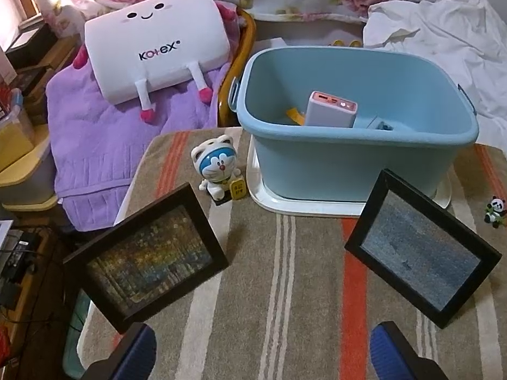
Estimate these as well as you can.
Q: The blue tub seen at [353, 164] or the cat figurine, which is larger in reality? Return JSON.
A: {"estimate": "blue tub"}
Q: in the image, relative to the cat figurine, is the blue tub seen at [353, 164] left or right? Return JSON.
A: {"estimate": "right"}
Q: in this photo, which way does the cat figurine have to slide to end up at the power bank: right or left? Return JSON.
A: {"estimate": "right"}
Q: Tell me if the power bank is up or down from the cat figurine in this photo. Return JSON.
A: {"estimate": "up"}
